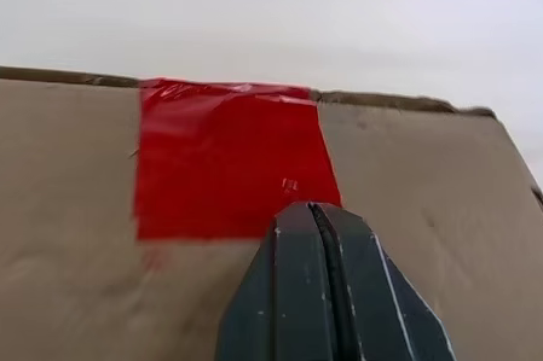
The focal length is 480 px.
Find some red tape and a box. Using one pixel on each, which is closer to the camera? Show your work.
Red tape: pixel (232, 152), depth ≈ 11.1 cm
Box: pixel (55, 336), depth ≈ 8.2 cm
Depths: 8.2 < 11.1
Closer to the camera: box
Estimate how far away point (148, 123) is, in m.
0.113
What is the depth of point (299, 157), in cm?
11.5
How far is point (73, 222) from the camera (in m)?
0.098
